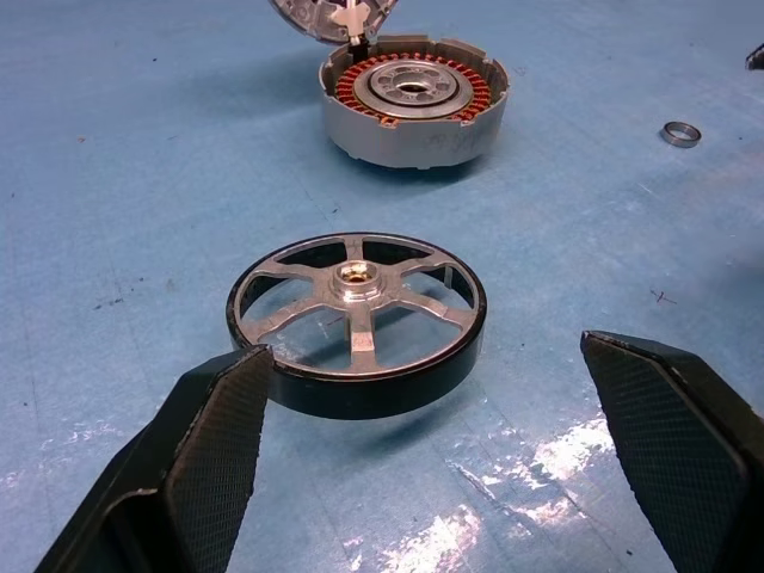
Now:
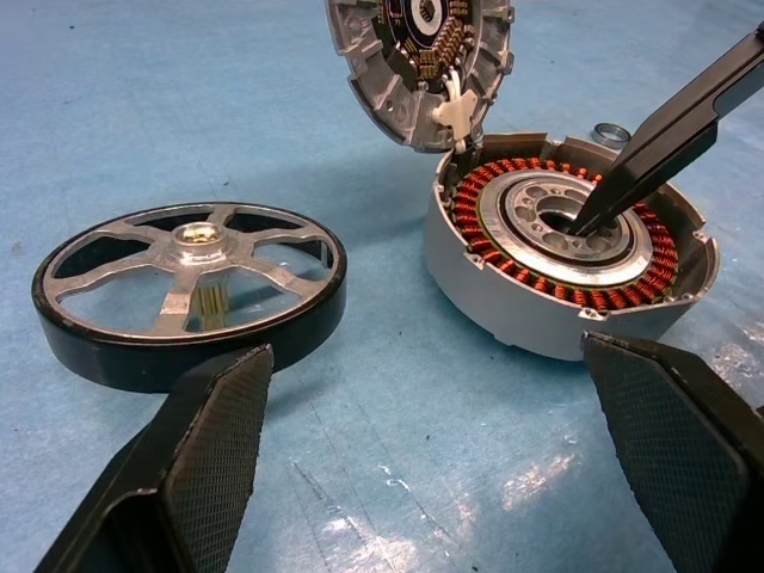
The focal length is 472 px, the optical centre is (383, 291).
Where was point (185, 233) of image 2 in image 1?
[342, 271]
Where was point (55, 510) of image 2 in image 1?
[270, 520]
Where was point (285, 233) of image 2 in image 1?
[421, 263]
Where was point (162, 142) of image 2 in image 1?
[267, 172]
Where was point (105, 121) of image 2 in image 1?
[211, 154]
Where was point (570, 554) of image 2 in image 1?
hidden
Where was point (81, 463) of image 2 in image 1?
[280, 479]
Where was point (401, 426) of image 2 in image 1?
[542, 431]
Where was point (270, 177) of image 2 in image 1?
[373, 200]
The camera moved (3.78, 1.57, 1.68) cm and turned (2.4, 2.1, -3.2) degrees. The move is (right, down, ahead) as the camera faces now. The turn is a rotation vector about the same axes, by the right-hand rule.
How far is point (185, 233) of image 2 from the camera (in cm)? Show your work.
Match in image 1: (342, 271)
Lens distortion: small
Corrected for the turn = (342, 271) rotated by (-2.4, -2.1, 3.2) degrees = (325, 288)
Parallax in x = 325 - 185 = 140 px
Pixels from centre = 325 - 383 = -58 px
Depth = (focal length × move right - pixels from centre × move ahead) / parallax = (472 × 3.78 - (-58) × 1.68) / 140 = (1784.16 - (-97.44)) / 140 = 1881.6 / 140 = 13.4 cm
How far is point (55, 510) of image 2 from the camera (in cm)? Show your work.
Match in image 1: (270, 520)
Lens distortion: small
Corrected for the turn = (270, 520) rotated by (-2.4, -2.1, 3.2) degrees = (235, 540)
Parallax in x = 235 - 55 = 180 px
Pixels from centre = 235 - 383 = -148 px
Depth = (focal length × move right - pixels from centre × move ahead) / parallax = (472 × 3.78 - (-148) × 1.68) / 180 = (1784.16 - (-248.64)) / 180 = 2032.8 / 180 = 11.3 cm
